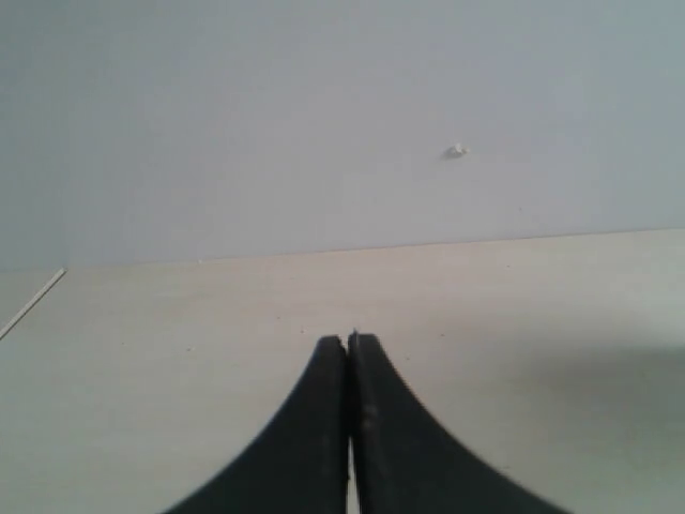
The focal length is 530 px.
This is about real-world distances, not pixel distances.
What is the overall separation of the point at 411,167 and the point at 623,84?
0.252 meters

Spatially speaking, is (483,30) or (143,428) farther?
(483,30)

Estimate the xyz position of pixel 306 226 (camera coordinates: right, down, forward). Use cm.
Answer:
(-4.5, -0.9, 69.3)

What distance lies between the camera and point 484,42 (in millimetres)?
582

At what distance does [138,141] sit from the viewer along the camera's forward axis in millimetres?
643

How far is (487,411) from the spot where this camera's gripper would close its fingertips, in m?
0.335

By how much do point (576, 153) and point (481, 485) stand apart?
2.130 ft

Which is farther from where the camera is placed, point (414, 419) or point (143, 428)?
point (143, 428)

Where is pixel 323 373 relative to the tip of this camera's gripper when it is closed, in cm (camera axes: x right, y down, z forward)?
(-0.5, -0.6, -2.3)

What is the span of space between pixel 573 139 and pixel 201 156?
0.449m

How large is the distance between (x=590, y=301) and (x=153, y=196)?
1.729 ft

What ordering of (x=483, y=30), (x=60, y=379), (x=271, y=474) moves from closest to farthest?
1. (x=271, y=474)
2. (x=60, y=379)
3. (x=483, y=30)

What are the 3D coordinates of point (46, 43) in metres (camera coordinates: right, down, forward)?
(-0.326, -0.211, 0.591)

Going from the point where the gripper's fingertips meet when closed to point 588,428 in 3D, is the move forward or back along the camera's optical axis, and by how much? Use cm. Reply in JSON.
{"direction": "forward", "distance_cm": 27.2}

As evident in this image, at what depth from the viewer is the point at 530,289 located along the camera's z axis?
0.581 m

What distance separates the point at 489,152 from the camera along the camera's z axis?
0.641m

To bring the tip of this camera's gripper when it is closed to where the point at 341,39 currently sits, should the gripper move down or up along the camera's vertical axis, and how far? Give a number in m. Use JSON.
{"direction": "up", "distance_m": 0.246}

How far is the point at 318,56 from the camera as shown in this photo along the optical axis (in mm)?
591

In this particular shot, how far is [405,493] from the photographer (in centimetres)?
6.1

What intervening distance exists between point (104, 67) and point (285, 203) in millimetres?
258

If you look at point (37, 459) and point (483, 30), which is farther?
point (483, 30)

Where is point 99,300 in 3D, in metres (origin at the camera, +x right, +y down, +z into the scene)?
(-0.291, 0.081, 0.638)

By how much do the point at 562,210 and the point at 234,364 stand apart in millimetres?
449

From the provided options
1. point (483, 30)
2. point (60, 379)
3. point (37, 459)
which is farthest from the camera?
point (483, 30)

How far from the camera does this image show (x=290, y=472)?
0.067 metres

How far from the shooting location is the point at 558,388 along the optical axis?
0.434 metres

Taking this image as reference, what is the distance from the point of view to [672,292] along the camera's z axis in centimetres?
55.4
